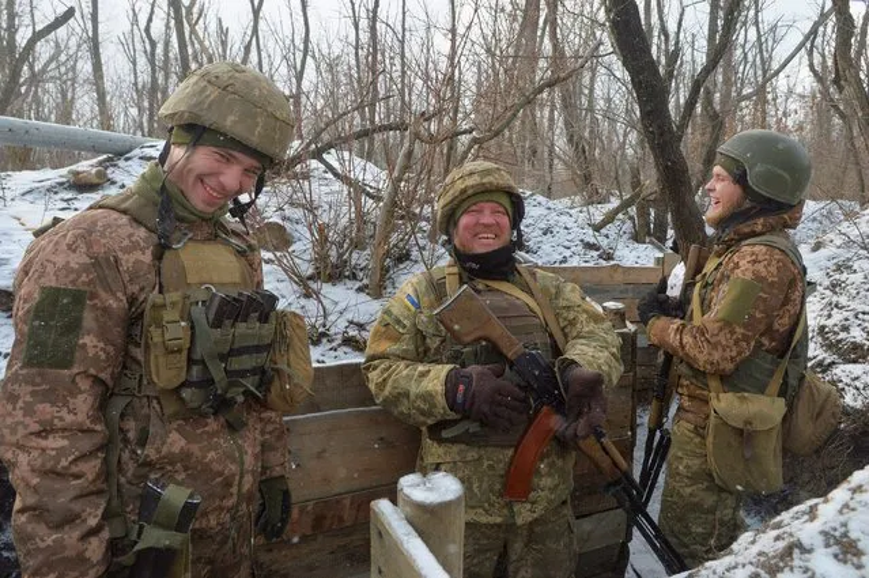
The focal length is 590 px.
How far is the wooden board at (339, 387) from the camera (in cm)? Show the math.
Edge pixels: (293, 413), (375, 404)
True size ≈ 35.9 cm
Size in pixels = √((375 − 293)² + (413 − 404)²) = 82 px
Depth = focal length × true size / size in pixels = 590 × 35.9 / 82 = 258.3 cm
